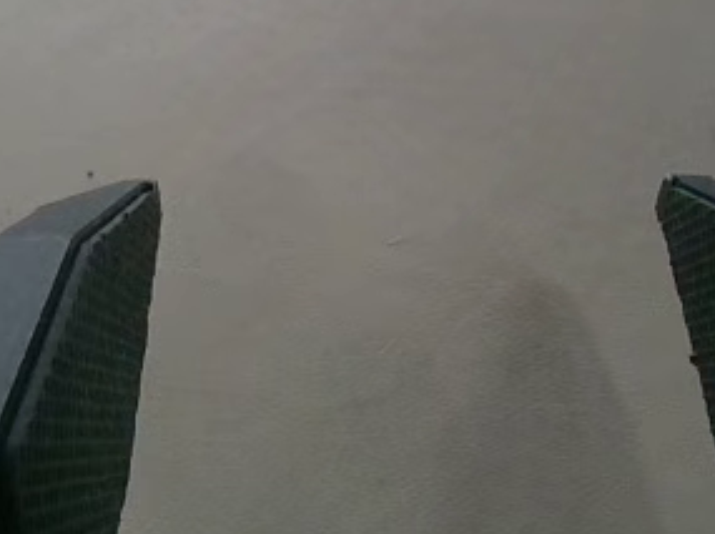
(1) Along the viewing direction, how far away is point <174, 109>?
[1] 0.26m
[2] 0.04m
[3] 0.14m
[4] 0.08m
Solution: 3
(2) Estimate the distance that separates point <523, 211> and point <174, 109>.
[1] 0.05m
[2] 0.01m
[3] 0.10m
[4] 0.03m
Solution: 1
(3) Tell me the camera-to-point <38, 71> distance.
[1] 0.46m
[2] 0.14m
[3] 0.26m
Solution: 2
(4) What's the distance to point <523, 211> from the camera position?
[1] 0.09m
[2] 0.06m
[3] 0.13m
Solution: 3
